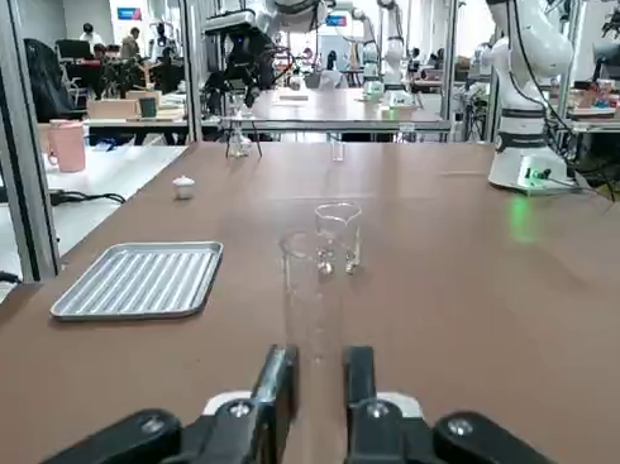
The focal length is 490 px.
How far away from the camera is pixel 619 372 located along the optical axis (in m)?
0.53

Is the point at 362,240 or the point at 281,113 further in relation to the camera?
the point at 281,113

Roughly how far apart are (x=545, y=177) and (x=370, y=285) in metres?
0.75

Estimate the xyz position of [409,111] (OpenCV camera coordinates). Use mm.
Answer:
(605, -731, 2920)

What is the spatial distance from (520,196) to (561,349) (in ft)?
2.28

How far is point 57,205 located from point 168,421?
1.23m

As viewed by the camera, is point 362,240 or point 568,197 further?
point 568,197

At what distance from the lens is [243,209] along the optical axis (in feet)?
3.68

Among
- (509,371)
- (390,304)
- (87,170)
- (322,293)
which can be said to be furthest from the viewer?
(87,170)

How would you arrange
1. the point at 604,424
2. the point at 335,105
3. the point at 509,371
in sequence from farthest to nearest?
the point at 335,105
the point at 509,371
the point at 604,424

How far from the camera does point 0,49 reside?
2.163 feet

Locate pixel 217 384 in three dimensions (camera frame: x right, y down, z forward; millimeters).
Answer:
(-99, 164, 542)

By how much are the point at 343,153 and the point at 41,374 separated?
1283 mm

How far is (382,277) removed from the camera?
30.68 inches

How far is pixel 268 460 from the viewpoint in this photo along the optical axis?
4.77 inches

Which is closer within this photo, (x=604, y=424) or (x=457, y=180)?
(x=604, y=424)

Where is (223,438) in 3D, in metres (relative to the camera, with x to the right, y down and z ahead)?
(-0.017, 0.041, 0.102)

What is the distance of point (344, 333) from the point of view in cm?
63.2

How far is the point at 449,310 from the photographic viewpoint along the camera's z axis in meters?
0.67

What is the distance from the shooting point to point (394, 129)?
253.5cm

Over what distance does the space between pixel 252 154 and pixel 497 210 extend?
2.935ft

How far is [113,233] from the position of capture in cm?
99.2

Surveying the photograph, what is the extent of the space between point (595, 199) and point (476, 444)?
126.8 centimetres
